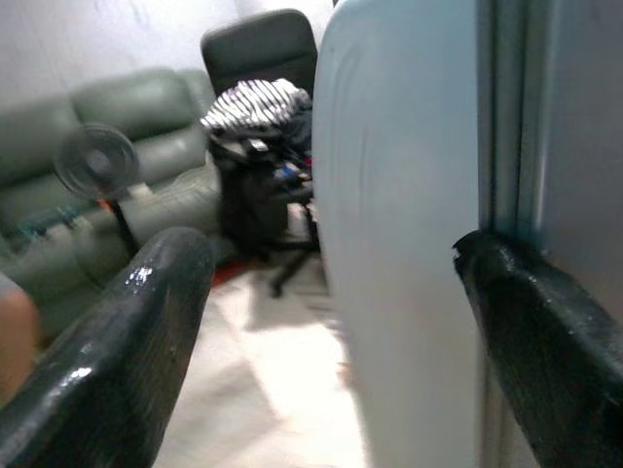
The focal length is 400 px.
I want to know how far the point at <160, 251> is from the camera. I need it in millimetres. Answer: Around 81 millimetres
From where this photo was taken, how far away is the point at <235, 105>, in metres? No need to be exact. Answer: Around 1.35 metres
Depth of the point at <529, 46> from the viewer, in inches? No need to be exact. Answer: Around 3 inches
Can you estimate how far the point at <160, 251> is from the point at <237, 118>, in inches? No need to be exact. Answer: Around 52 inches
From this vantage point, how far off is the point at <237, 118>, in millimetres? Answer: Around 1324 millimetres
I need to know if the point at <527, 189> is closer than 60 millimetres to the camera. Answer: Nope
